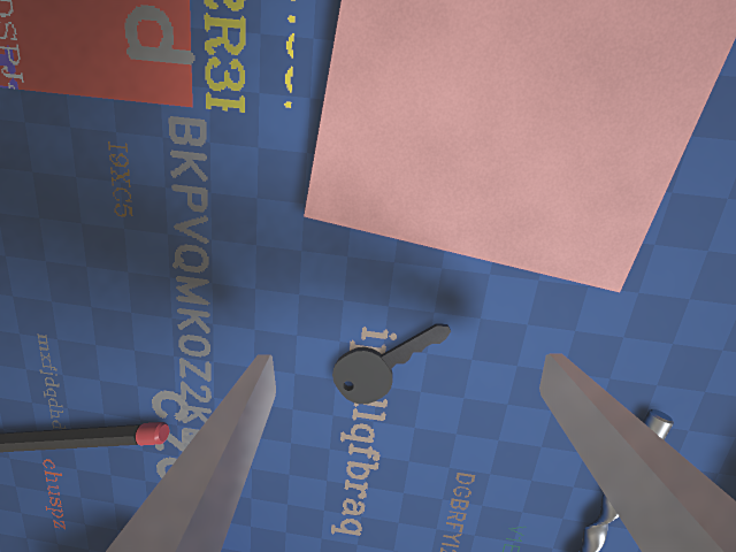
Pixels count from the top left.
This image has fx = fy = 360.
Query: Up or down, and how much, to bring the fingers in line with the pencil near 85,437 in the wrist camera picture? Report lengths in mm. Count down as positive.
Result: 53
Query: Horizontal and vertical move so the jaws point at pixel 329,123? Report lengths in mm. Count right and down as positive.
Result: -22, -62
Query: How far must the jaws travel forward to reach the level of the tile near 514,124? Report lengths in mm.
Result: 27
Query: How distant is the key near 378,366 from the gripper fingertips? Report lengths in mm.
Result: 33
Query: Is the closest approach of the TCP's axis to the tile near 514,124 within 40 mm? Yes or no?
Result: no
Query: Relative to where the hand is now, is the pencil near 85,437 left or right?
Result: left
Query: How much reach is still needed along the approach axis to get level with the pencil near 85,437? Report lengths in mm.
Result: 30
